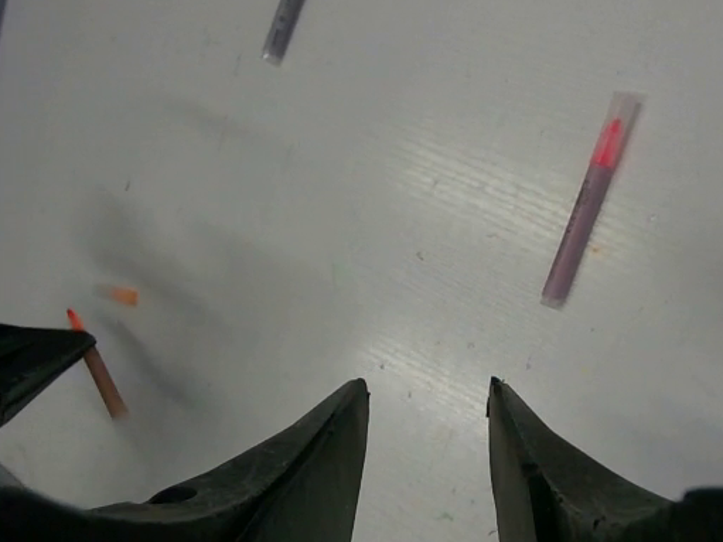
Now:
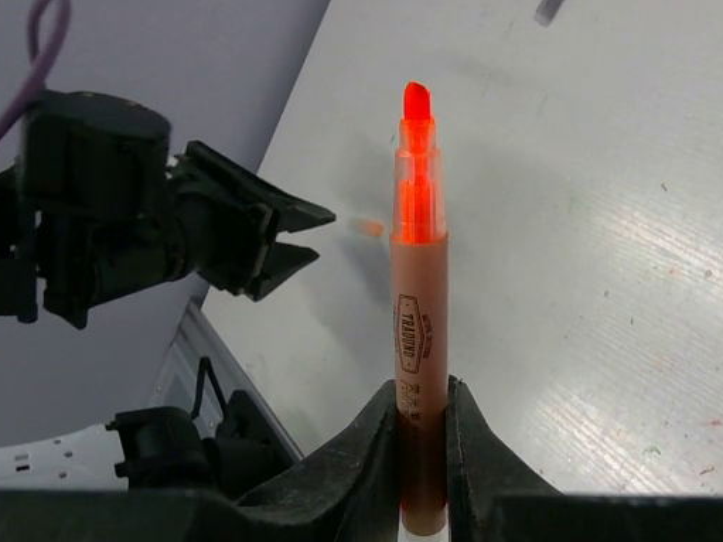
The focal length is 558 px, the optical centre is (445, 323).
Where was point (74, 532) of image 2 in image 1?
on the gripper
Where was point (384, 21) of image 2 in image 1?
[85, 38]
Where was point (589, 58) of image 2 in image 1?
[326, 110]
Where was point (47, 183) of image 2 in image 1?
moved
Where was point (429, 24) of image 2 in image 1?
[143, 49]
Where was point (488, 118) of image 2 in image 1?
[231, 171]
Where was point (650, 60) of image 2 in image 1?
[387, 117]
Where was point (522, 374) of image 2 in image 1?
hidden
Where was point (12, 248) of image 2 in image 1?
moved
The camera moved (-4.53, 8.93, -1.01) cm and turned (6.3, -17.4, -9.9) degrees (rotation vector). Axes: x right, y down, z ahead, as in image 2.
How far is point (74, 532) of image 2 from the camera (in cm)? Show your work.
Match in image 1: it moves with the camera, so can't triangulate
Depth by eye ≈ 3.2 cm
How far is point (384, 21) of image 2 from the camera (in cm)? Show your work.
Match in image 1: (85, 38)
Lens distortion: small
With the camera's turn undone = (85, 38) rotated by (-6.3, 17.4, 9.9) degrees = (340, 105)
Shift in y = 105 - 21 = 84 px
Pixels from centre = 105 - 323 = -218 px
Depth = (focal length * move down - pixels from centre * move ahead) / shift = (558 * 8.93 - (-218) * (-1.01)) / 84 = (4982.94 - 220.18) / 84 = 4762.76 / 84 = 56.7 cm
